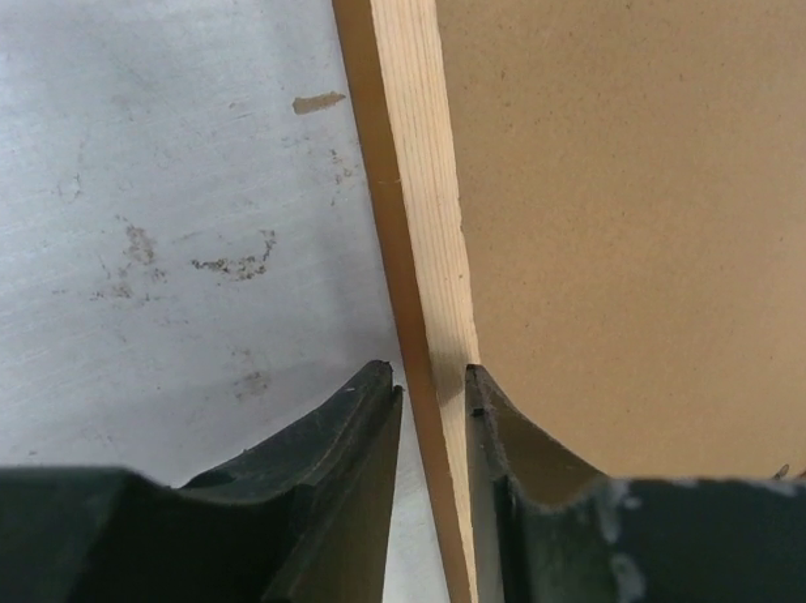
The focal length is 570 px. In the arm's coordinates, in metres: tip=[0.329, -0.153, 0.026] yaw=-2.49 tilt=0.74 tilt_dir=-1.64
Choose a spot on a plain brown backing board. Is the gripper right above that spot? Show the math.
Plain brown backing board: pixel (529, 166)
Going straight down, the gripper lands at: (411, 360)
Gap right in the image ≈ 0.040 m
Gap up in the image ≈ 0.050 m
Image right, in the arm's axes = (cos(yaw), sin(yaw)) = (cos(-2.49), sin(-2.49)) = (-0.795, -0.606)
Image up, in the arm's axes = (-sin(yaw), cos(yaw)) = (0.606, -0.795)
Move = gap right × image right + gap up × image up = 0.040 × (-0.795, -0.606) + 0.050 × (0.606, -0.795) = (-0.002, -0.064) m
New position = tip + move = (0.329, -0.153) + (-0.002, -0.064) = (0.327, -0.217) m
Distance to move = √((-0.002)² + (-0.064)²) = 0.064 m
Lined up (within 0.02 m)? 0.064 ≥ 0.02, so no
